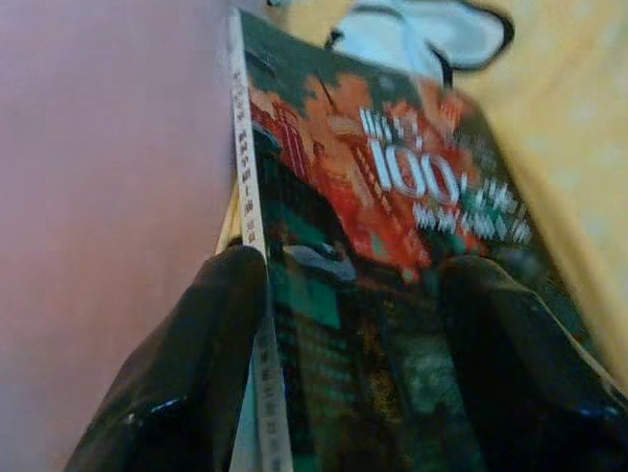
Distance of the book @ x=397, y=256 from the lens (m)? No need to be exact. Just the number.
0.13
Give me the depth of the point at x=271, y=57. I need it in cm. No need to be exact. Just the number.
16
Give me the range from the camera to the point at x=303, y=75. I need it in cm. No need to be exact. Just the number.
16
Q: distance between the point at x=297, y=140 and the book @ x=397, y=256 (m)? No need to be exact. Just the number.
0.05
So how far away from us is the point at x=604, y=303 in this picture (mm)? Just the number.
168
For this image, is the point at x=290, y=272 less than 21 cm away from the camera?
yes
